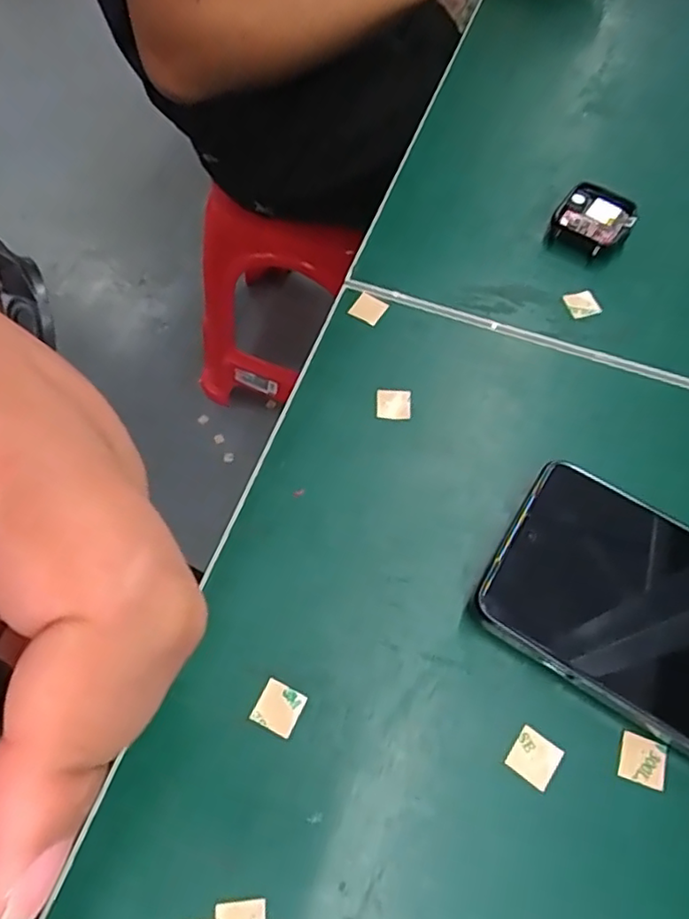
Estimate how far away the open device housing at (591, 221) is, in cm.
33.8
